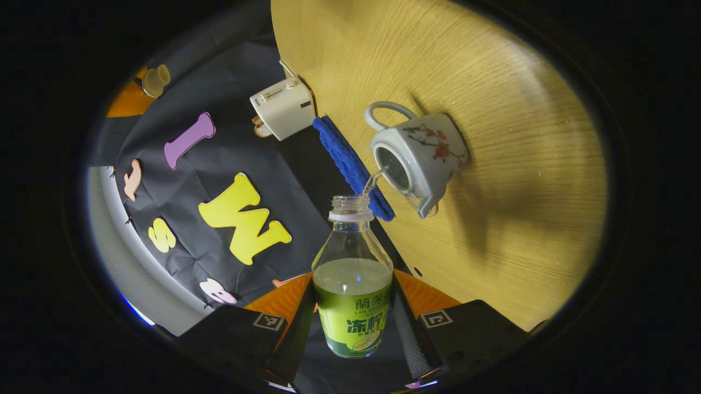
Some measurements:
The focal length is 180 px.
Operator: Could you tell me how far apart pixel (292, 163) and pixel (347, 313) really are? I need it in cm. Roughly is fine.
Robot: 58 cm.
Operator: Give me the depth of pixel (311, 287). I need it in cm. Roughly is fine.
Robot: 11 cm.
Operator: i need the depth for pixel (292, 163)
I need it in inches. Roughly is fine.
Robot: 23 in.
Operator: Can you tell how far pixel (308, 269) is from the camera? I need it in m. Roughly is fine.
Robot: 0.64 m.
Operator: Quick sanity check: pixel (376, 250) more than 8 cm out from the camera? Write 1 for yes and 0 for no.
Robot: 1
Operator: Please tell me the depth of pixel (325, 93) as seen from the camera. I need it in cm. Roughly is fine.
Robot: 29 cm.
